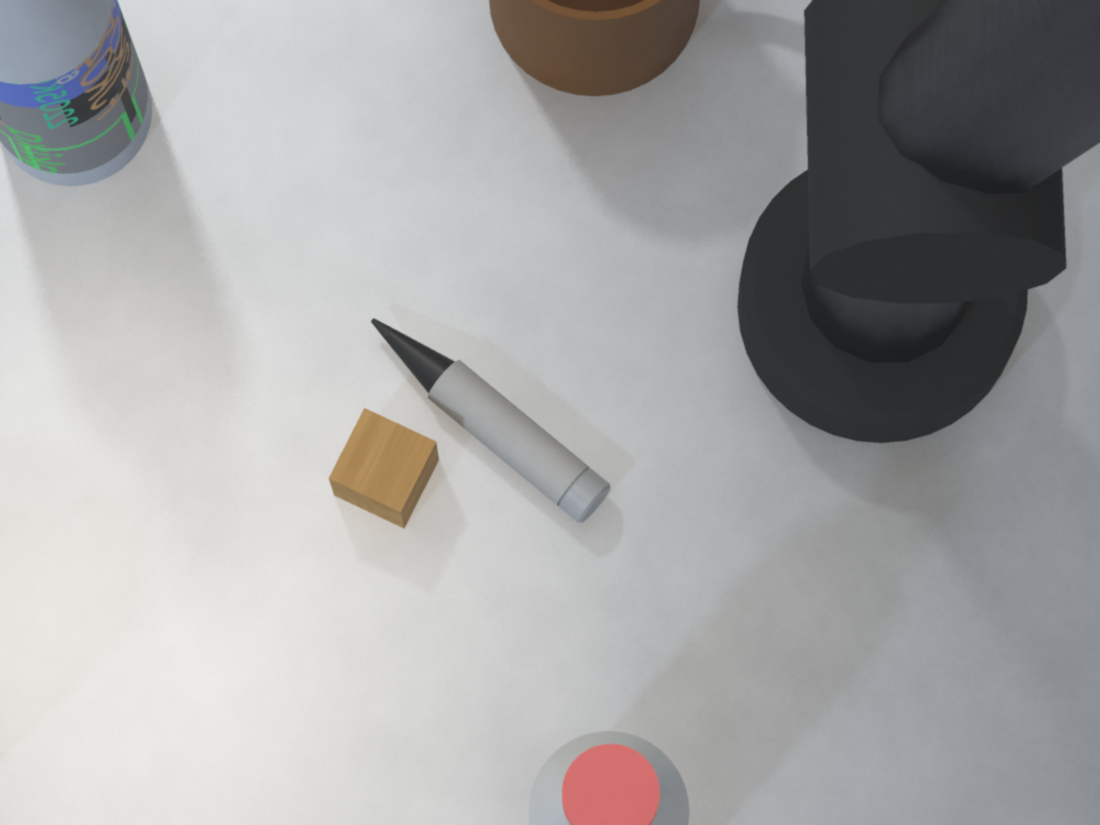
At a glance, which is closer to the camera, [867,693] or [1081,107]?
[1081,107]

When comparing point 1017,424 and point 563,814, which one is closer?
point 563,814

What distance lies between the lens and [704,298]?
120.7cm

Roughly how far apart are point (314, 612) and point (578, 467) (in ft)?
0.35

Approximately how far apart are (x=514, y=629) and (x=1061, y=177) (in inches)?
11.09

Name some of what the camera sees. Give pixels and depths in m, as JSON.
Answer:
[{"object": "block", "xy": [384, 467], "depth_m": 1.164}]

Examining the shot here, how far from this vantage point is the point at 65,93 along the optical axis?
3.697 ft

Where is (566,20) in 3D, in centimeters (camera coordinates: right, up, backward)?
(0.6, 13.6, -115.4)

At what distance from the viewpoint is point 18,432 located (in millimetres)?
1196

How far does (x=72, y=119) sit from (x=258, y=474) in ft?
0.47

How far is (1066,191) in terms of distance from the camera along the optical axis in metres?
1.22

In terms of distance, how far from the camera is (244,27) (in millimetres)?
1233

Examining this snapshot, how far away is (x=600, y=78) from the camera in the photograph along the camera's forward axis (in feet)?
3.96

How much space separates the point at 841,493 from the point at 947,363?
0.06m

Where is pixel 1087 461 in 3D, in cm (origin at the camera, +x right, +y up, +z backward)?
(19.3, -1.8, -119.2)

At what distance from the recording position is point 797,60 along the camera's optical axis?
1.23 meters

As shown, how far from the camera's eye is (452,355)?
47.35 inches

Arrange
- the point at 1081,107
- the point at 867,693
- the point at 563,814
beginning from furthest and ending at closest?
1. the point at 867,693
2. the point at 563,814
3. the point at 1081,107
